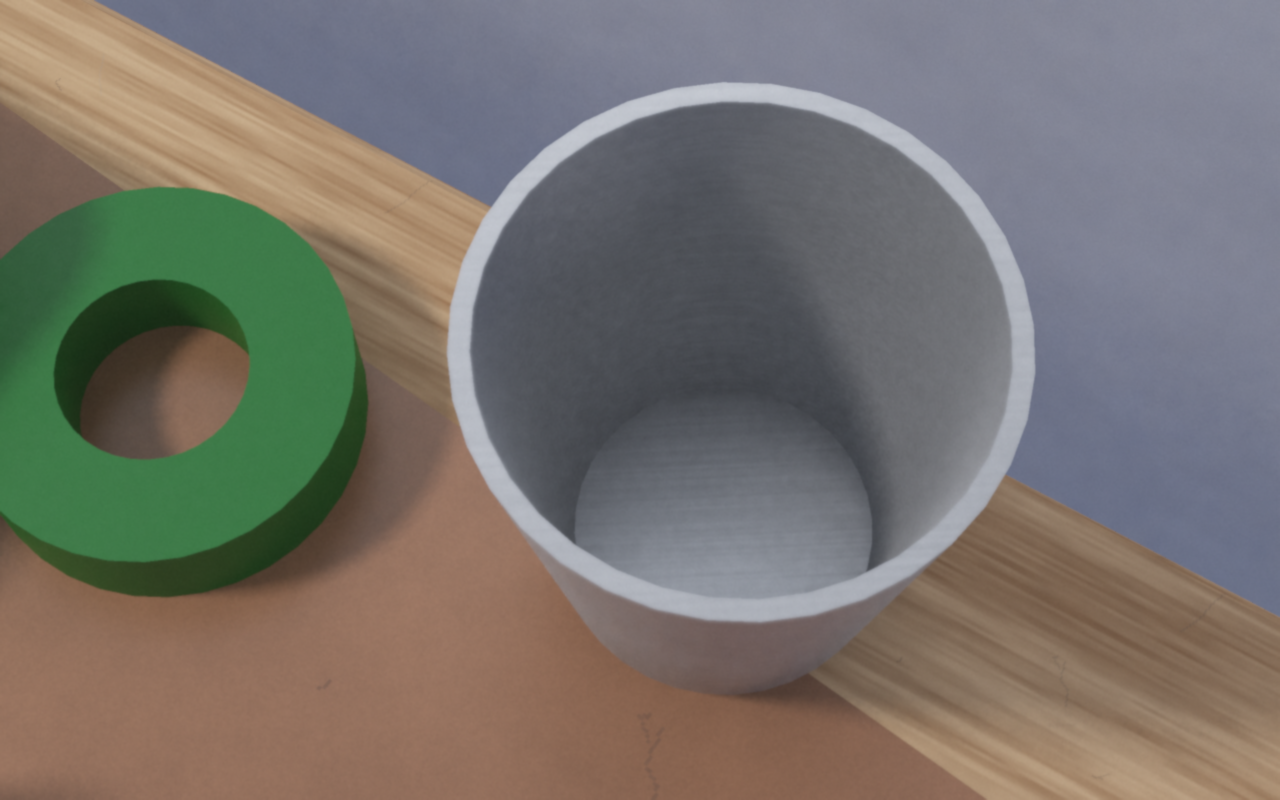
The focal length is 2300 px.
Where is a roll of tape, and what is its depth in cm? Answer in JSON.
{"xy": [219, 483], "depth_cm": 36.8}
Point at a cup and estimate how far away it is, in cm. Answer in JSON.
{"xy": [739, 373], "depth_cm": 38.6}
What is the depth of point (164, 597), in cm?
38.1
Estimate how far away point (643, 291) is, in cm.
35.9
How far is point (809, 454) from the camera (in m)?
0.386
